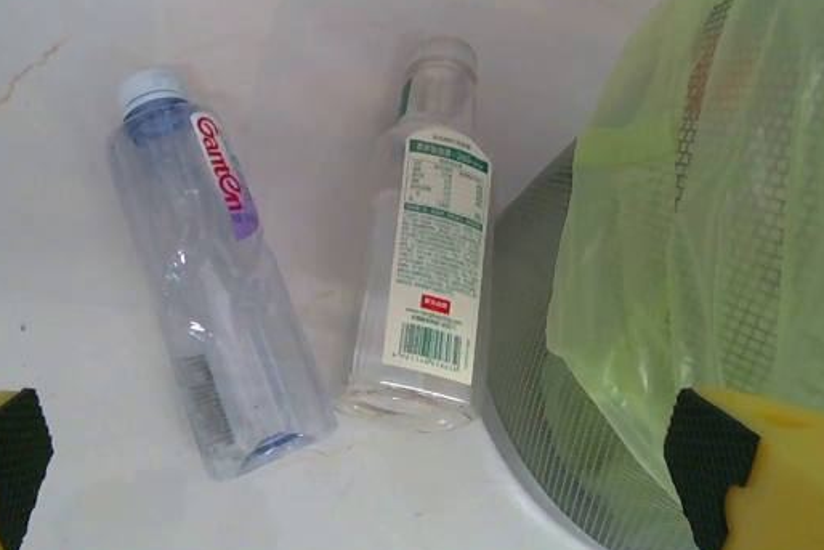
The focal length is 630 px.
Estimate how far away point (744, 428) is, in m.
0.08
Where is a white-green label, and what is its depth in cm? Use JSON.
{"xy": [430, 244], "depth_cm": 26.8}
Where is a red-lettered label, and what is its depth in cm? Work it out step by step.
Pixel: (220, 169)
Edges: (201, 113), (251, 235)
Apparent size = sqrt((251 - 201)**2 + (235 - 113)**2) = 132 px
Real size ~ 6.0 cm
Depth = focal length * real size / apparent size = 630 * 6.0 / 132 = 28.6 cm
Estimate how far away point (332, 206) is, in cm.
33.5
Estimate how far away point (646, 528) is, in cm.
26.6
